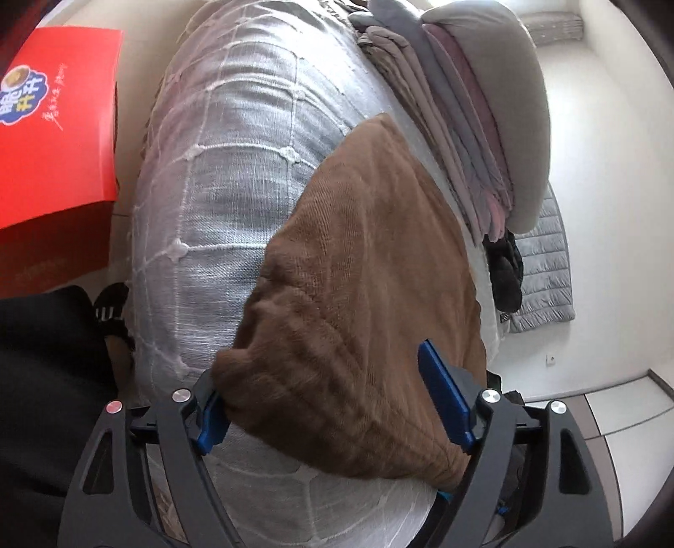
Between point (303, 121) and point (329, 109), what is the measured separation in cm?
6.2

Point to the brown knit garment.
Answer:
(370, 274)

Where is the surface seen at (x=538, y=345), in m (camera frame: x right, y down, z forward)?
(1.623, 0.554, 1.550)

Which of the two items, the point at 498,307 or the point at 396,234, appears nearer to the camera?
the point at 396,234

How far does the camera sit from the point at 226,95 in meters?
0.15

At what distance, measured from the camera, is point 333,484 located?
141mm

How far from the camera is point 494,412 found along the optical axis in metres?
0.06

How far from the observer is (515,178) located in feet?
2.29

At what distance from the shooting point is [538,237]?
155.9 centimetres

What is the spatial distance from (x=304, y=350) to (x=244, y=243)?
0.09 meters

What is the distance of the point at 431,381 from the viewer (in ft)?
0.32

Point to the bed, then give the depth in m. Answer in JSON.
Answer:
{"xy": [236, 167], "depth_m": 0.150}

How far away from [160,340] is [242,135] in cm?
15.3

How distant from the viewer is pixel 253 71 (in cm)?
16.2

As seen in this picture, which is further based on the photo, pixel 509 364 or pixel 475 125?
pixel 509 364

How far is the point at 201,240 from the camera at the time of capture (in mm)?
138

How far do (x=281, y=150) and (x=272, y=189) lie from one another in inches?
1.40

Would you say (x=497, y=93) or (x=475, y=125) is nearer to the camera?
(x=497, y=93)

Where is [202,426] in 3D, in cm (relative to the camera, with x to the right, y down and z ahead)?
(-4.0, 4.6, 6.1)
